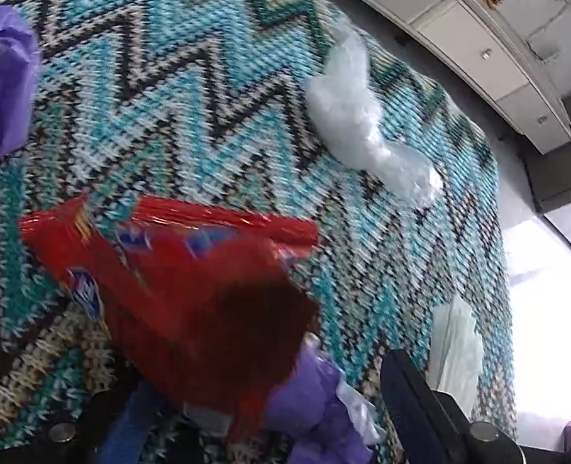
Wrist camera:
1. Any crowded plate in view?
no
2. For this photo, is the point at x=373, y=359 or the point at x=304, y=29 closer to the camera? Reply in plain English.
Between the point at x=304, y=29 and the point at x=373, y=359, the nearer to the camera turns out to be the point at x=373, y=359.
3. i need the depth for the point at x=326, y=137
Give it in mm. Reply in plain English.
The distance between the lens and the point at x=326, y=137 is 157 mm.
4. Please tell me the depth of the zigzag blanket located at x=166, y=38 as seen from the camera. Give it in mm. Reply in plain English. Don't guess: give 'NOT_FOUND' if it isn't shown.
Looking through the camera, the zigzag blanket located at x=166, y=38 is about 128 mm away.
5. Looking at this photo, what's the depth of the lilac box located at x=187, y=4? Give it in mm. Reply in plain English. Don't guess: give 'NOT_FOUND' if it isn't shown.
NOT_FOUND
